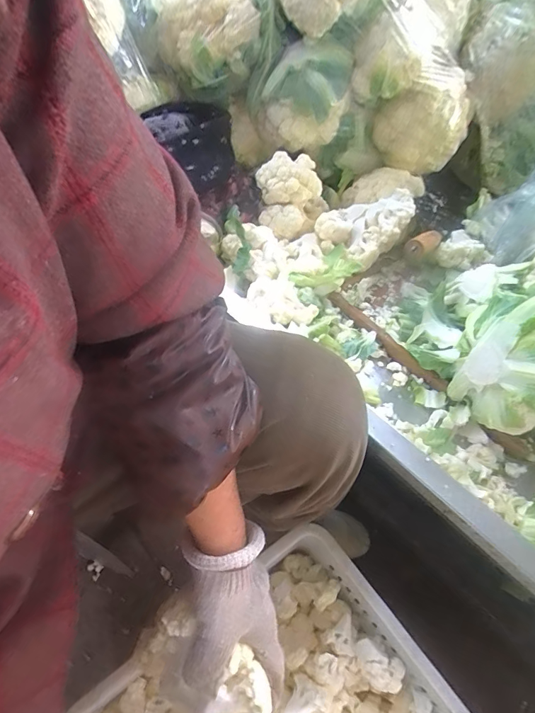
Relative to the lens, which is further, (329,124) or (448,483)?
(329,124)

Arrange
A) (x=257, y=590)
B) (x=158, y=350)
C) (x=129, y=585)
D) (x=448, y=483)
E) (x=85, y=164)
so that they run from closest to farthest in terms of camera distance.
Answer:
(x=85, y=164), (x=158, y=350), (x=257, y=590), (x=448, y=483), (x=129, y=585)

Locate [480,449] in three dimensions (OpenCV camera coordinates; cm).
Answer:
(26.2, 11.5, 48.9)

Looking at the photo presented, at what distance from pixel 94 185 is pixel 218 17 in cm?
51.1

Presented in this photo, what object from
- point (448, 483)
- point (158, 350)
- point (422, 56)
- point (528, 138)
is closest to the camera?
point (158, 350)

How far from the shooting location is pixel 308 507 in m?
0.412

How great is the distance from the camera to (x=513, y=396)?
43.6cm

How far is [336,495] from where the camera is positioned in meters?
0.411

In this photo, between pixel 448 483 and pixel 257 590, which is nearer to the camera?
pixel 257 590

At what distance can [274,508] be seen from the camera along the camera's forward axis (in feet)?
1.335

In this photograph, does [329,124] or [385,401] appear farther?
[329,124]

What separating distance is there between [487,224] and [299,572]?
60.5 centimetres

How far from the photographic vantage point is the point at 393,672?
42.9cm

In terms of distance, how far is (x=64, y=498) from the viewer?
0.330m

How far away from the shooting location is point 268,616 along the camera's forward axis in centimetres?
34.4

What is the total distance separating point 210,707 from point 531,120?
0.766m

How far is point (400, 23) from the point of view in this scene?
1.579ft

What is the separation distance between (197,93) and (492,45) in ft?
1.279

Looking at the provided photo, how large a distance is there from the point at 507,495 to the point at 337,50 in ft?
1.918

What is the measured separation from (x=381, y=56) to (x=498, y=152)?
24.4 cm

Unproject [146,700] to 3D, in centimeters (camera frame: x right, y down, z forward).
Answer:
(-13.9, 39.5, 44.0)

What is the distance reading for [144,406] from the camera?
0.926 feet

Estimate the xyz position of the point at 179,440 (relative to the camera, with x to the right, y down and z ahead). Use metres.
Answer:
(-0.063, 0.061, 0.286)
